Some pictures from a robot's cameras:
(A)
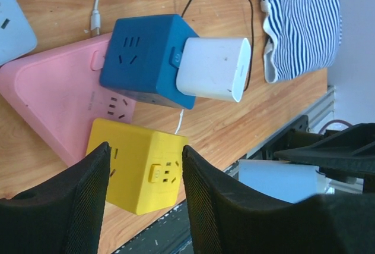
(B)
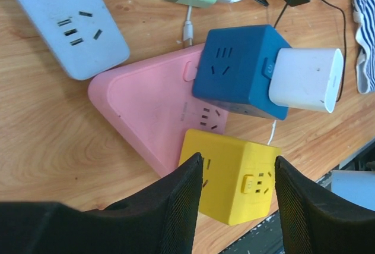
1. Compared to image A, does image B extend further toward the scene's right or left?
left
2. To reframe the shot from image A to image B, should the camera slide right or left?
left
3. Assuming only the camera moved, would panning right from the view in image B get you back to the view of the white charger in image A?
yes
